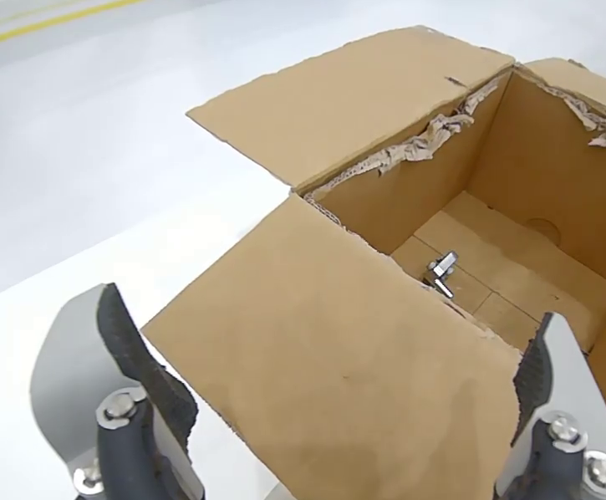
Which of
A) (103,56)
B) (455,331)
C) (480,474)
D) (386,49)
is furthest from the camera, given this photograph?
(103,56)

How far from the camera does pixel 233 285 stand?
0.736 ft

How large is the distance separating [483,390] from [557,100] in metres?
0.34

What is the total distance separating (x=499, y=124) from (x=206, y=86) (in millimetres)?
1749

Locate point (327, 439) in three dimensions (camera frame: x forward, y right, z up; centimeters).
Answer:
(17.3, 1.1, -8.5)

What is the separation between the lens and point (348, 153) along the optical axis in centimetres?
28.3

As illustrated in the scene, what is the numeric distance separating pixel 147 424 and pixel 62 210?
155.3 cm

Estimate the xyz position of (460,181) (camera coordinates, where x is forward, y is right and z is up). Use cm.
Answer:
(47.3, 18.6, 8.2)

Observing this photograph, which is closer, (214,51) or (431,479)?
(431,479)

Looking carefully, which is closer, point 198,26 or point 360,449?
point 360,449

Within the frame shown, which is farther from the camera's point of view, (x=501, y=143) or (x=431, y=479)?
(x=501, y=143)

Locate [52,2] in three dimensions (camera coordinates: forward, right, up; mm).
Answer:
(2534, -1465, 1442)

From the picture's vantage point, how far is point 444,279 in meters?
0.41

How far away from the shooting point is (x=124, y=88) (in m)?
1.93

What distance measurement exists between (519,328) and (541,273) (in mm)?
86

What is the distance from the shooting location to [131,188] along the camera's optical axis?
149.1 cm

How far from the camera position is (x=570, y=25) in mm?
2592

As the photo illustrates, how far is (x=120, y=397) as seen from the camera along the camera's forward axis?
83mm

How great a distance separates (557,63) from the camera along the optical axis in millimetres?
432

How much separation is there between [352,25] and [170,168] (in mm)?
1515

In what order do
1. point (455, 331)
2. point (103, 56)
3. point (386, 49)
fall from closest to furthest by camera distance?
point (455, 331) → point (386, 49) → point (103, 56)

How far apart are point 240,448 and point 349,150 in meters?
0.24

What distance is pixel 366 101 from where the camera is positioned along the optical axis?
33.2cm
